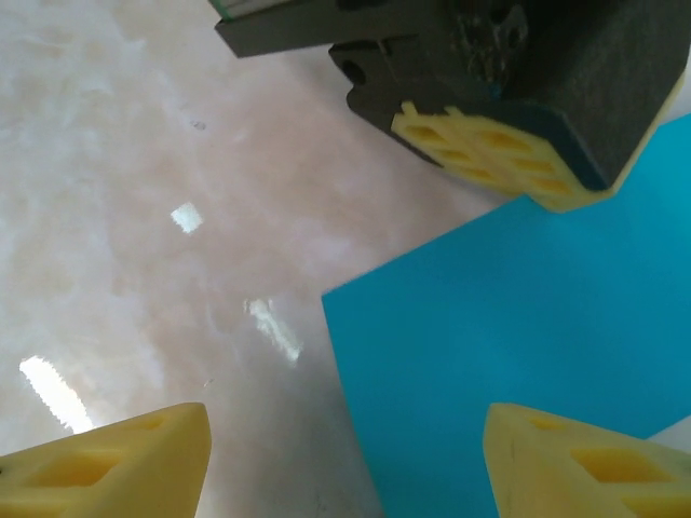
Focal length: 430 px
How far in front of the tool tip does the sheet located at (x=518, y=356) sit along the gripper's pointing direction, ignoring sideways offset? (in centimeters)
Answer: Close to 4.5 cm.
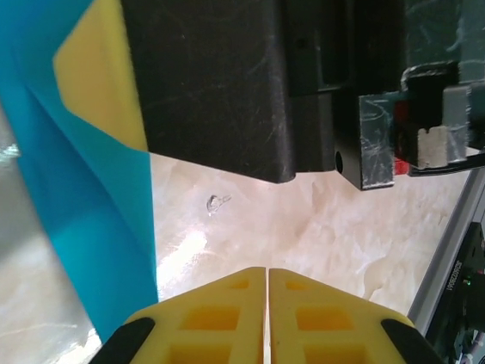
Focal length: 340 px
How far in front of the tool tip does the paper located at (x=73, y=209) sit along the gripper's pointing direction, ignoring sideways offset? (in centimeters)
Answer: Close to 2.7 cm.
